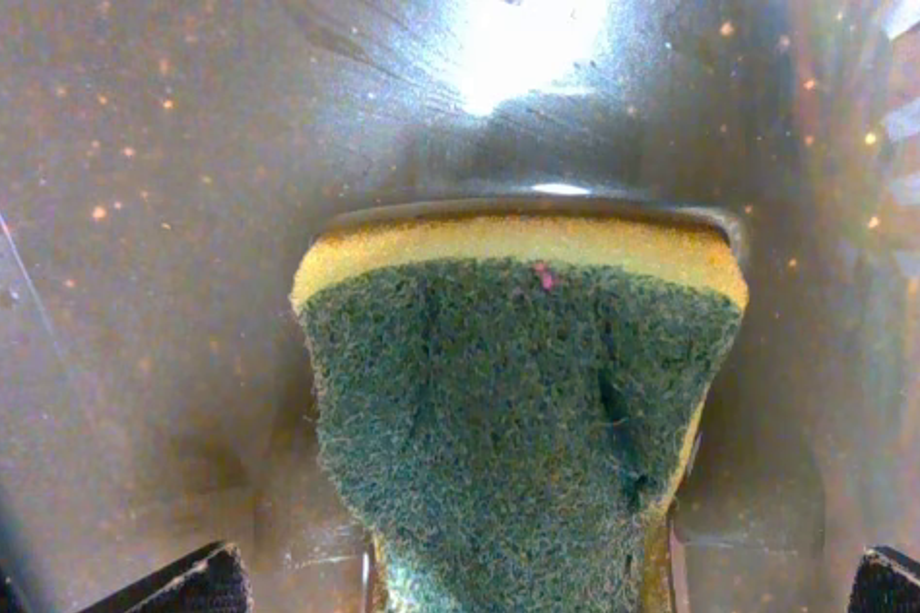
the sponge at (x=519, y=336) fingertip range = 39 millimeters
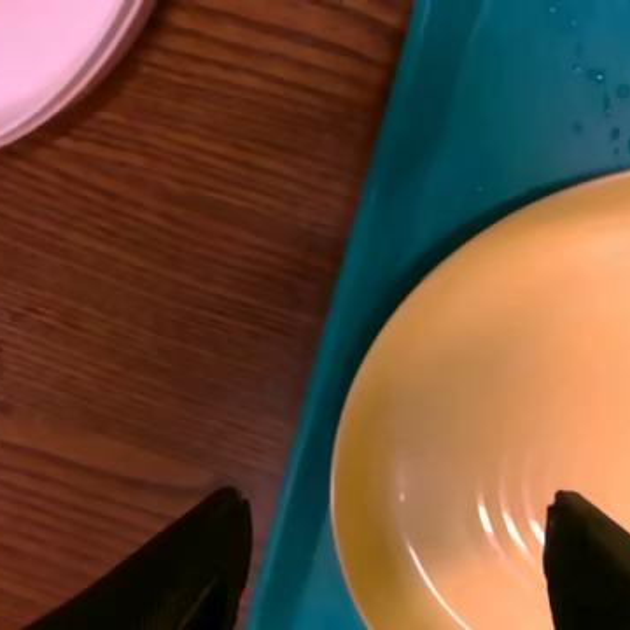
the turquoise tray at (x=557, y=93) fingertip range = 115 millimeters
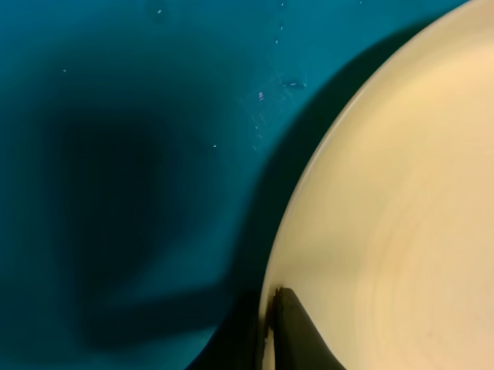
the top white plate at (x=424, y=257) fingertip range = 53 millimeters
